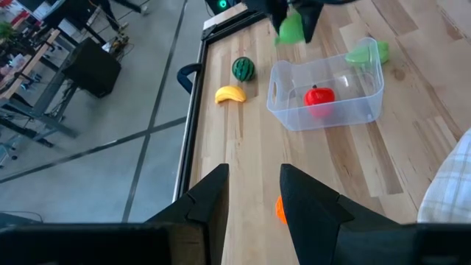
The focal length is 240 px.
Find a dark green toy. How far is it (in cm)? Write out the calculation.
Location: (243, 65)
Endpoints: (243, 57), (243, 81)
Apparent size = 81 - 57 = 24 px
Physical size ~ 6.2 cm
Distance = focal length * physical size / apparent size = 240 * 6.2 / 24 = 62.0 cm
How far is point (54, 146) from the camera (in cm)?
325.4
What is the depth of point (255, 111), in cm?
58.2
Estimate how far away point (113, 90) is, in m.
3.24
